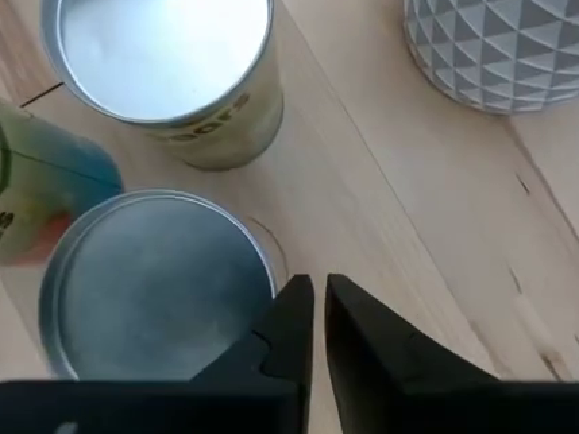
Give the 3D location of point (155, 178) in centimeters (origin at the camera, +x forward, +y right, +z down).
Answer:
(26.7, -8.2, -2.3)

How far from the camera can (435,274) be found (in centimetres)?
26.2

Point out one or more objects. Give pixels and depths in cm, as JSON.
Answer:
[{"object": "cream-topped can", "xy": [166, 35], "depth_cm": 12.9}]

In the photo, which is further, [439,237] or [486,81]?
[439,237]

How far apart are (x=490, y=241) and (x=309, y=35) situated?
16.5 cm

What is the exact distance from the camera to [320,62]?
269mm

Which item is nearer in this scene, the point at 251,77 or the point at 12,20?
the point at 251,77

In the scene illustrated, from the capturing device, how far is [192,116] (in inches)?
5.03

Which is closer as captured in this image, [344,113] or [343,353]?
[343,353]

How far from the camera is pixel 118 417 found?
0.113 feet

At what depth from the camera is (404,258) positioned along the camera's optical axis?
263 millimetres

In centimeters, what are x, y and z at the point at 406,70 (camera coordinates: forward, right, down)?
(26.8, 7.1, -8.8)

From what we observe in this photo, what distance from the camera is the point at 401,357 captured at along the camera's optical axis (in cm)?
6.6

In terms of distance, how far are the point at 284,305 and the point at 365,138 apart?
197mm

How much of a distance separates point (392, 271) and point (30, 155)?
0.644 feet

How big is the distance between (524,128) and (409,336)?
23.7 centimetres

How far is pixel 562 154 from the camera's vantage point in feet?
0.86

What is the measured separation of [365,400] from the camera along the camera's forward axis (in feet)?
0.23
